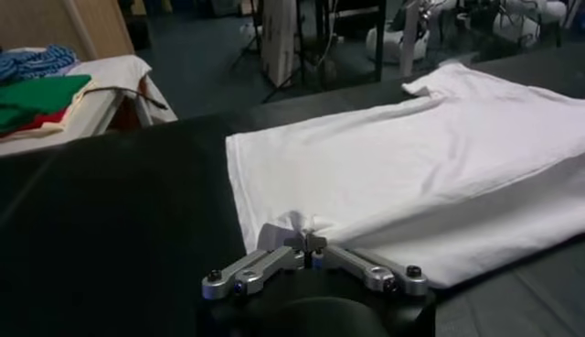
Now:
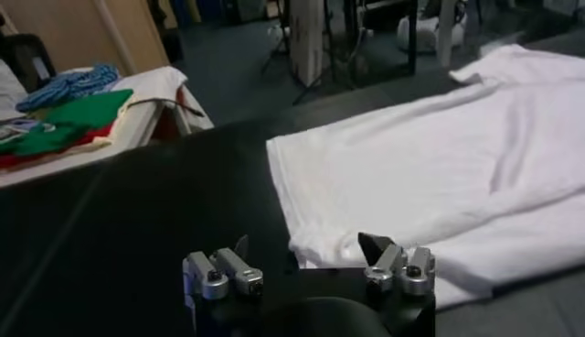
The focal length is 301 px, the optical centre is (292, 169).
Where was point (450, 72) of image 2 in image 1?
[403, 84]
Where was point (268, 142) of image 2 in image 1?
[227, 138]
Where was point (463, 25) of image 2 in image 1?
[426, 40]
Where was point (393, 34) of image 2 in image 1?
[362, 42]
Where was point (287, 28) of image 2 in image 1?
[260, 27]
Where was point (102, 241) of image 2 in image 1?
[47, 230]
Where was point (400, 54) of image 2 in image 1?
[368, 62]
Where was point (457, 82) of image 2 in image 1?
[408, 94]
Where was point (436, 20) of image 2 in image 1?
[401, 34]
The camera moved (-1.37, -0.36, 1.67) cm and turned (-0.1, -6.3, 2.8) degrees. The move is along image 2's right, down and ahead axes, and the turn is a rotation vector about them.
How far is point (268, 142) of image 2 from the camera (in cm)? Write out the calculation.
Same point in image 1: (227, 138)
Lens distortion: small
Without the rotation = (227, 138) rotated by (0.1, 6.3, -2.8) degrees = (260, 140)
Disparity in x = 260 - 268 = -8 px, too small to triangulate
Estimated depth ≈ 47.4 cm
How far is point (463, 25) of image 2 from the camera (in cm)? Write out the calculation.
Same point in image 1: (426, 40)
Lens distortion: small
Without the rotation = (426, 40) rotated by (0.1, 6.3, -2.8) degrees = (461, 24)
Disparity in x = 461 - 463 = -2 px, too small to triangulate
Estimated depth ≈ 256.0 cm
